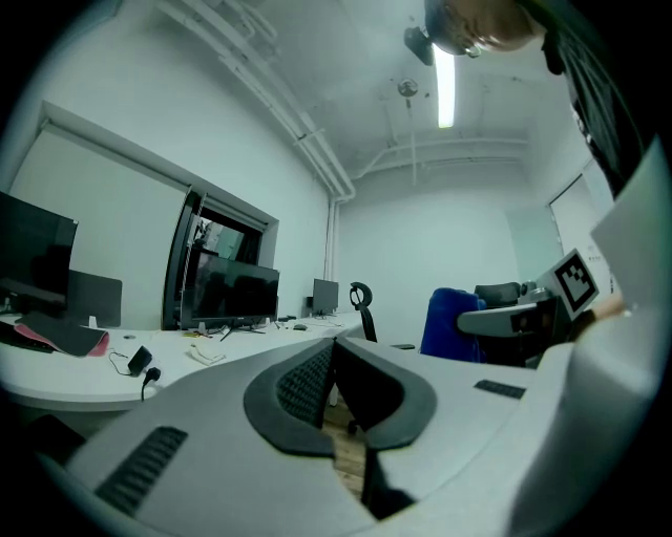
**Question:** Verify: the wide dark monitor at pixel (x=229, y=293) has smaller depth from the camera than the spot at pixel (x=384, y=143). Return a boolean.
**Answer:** true

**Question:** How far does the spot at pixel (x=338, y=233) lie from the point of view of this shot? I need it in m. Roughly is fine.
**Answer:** 2.8

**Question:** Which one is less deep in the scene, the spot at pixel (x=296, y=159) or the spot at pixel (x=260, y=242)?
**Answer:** spot at pixel (x=260, y=242)

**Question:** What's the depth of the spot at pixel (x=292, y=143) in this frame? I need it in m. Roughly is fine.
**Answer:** 1.8

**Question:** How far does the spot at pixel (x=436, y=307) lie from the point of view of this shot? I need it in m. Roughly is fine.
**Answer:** 0.2

